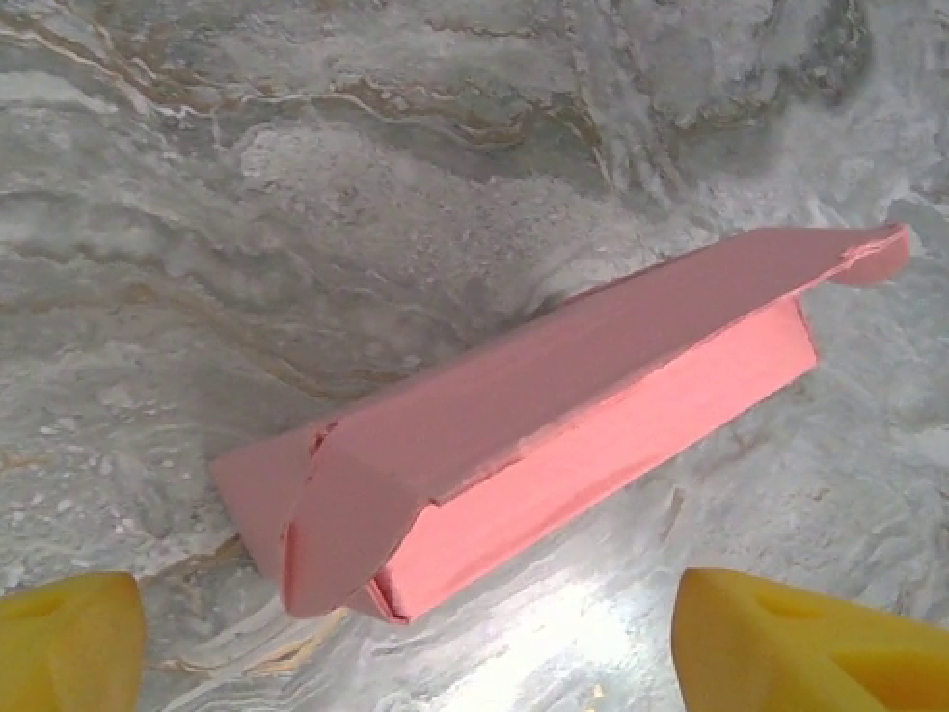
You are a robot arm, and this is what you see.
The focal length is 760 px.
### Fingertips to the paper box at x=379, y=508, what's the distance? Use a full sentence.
The distance from the fingertips to the paper box at x=379, y=508 is 3.7 cm.

